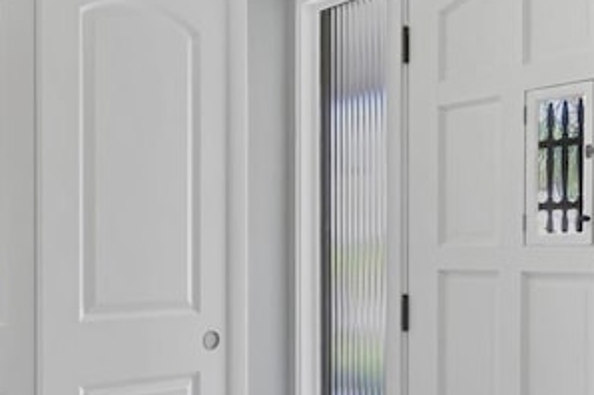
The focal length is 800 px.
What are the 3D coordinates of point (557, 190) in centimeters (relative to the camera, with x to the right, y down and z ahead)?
(64, -1, 202)

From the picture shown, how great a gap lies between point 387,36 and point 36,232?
1.17m

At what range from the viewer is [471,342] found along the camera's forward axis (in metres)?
2.18

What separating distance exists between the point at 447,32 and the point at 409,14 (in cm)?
15

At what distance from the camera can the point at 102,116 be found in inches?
91.6

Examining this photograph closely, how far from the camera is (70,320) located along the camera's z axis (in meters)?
2.20

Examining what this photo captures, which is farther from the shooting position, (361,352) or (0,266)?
(361,352)

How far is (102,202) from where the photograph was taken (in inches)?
90.7

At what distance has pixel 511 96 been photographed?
7.00ft

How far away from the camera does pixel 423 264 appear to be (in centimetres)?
231

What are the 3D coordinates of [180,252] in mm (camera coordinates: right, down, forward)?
(-363, 172, 2471)

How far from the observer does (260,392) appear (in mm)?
2623

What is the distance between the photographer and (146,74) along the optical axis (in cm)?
244

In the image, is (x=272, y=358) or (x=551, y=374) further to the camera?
(x=272, y=358)

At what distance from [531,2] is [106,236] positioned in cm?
131

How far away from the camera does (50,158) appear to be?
2198 millimetres

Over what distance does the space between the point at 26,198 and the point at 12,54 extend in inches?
15.1

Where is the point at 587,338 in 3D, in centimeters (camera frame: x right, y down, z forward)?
(70, 34, 194)

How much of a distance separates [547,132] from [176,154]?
1089 millimetres

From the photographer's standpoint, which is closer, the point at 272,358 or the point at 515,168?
the point at 515,168

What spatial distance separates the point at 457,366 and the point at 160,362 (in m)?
0.89
